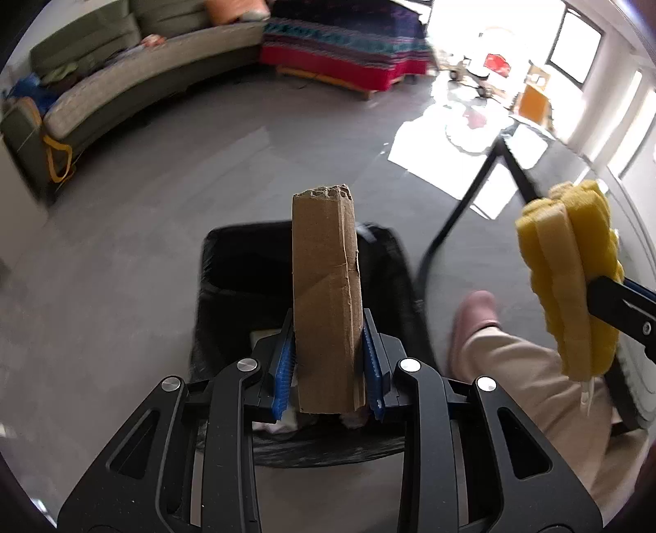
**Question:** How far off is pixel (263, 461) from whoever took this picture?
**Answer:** 9.0 inches

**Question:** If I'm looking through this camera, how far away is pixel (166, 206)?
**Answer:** 26.7 inches

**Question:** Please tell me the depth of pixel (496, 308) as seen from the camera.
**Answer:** 24.4 inches

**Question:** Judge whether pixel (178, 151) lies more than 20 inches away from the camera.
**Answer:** yes

